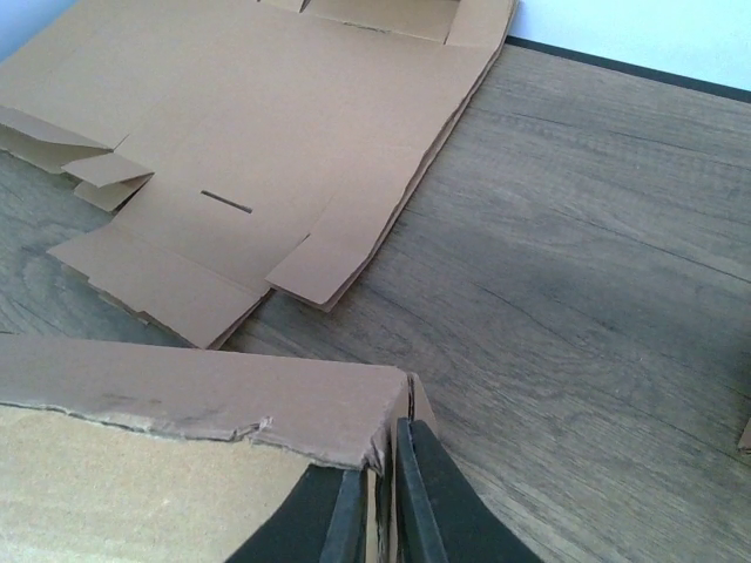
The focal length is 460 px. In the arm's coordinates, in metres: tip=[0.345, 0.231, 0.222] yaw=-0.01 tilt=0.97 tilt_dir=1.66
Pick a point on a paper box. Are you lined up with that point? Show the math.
Paper box: at (279, 126)
Going straight down, the gripper lands at: (425, 511)
Offset right in the picture ≈ -0.124 m
Offset up in the picture ≈ 0.332 m
Picture right, in the arm's axes = (cos(yaw), sin(yaw)) = (cos(-0.01), sin(-0.01)) = (1.000, -0.010)
Picture up, in the arm's axes = (-sin(yaw), cos(yaw)) = (0.010, 1.000)
Move = offset right * picture right + offset up * picture up = -0.124 * (1.000, -0.010) + 0.332 * (0.010, 1.000) = (-0.121, 0.333) m
Goal = tip + move = (0.345, 0.231) + (-0.121, 0.333) = (0.224, 0.564) m
Length of the move = sqrt((-0.121)^2 + 0.333^2) = 0.354 m
Lined up (within 0.02 m)? 0.354 >= 0.02, so no
